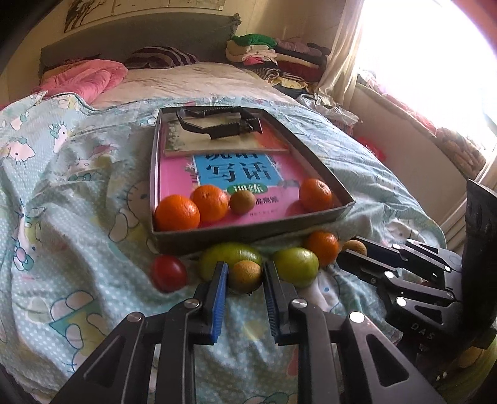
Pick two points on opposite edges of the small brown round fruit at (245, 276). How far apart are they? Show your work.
Actual size ≈ 2.1 cm
Edge pixels: (244, 294), (246, 260)
Apparent size = √((246 − 244)² + (294 − 260)²) = 34 px
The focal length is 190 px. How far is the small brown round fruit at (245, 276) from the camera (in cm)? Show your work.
Distance = focal length × actual size / apparent size = 190 × 2.1 / 34 = 11.7 cm
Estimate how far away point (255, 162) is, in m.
0.275
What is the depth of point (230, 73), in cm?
90.4
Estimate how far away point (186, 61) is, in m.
1.080
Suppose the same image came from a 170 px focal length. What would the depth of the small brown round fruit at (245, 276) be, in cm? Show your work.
Distance = focal length × actual size / apparent size = 170 × 2.1 / 34 = 10.5 cm
